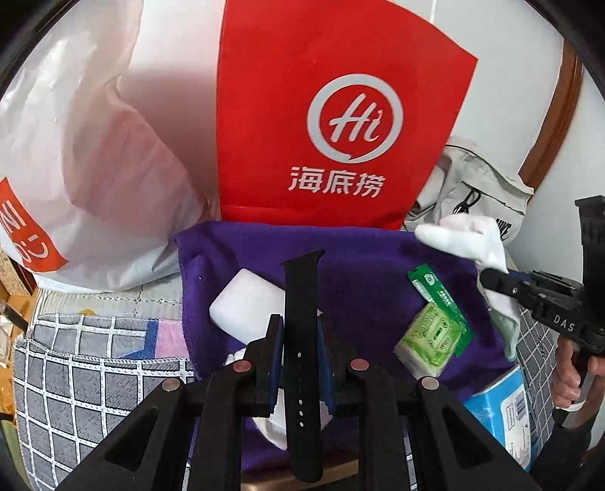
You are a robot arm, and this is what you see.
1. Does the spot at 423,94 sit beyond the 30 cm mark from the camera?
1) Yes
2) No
2)
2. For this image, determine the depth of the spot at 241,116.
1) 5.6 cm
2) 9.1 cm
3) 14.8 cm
3)
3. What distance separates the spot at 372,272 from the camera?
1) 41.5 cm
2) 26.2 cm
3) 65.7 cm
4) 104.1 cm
2)
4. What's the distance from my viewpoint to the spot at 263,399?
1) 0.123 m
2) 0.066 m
2)
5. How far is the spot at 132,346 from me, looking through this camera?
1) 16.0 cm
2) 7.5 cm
1)
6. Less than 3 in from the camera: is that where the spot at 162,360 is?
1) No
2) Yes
1)
